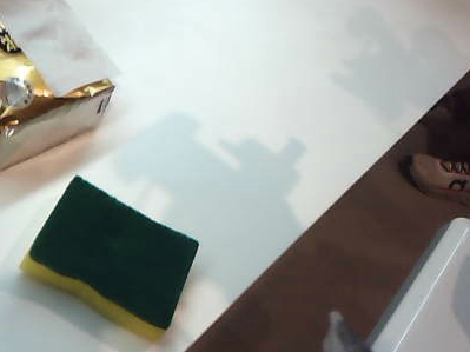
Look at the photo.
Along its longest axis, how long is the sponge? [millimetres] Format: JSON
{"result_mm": 100}
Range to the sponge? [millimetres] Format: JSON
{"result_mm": 352}
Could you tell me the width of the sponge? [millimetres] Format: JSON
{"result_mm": 68}
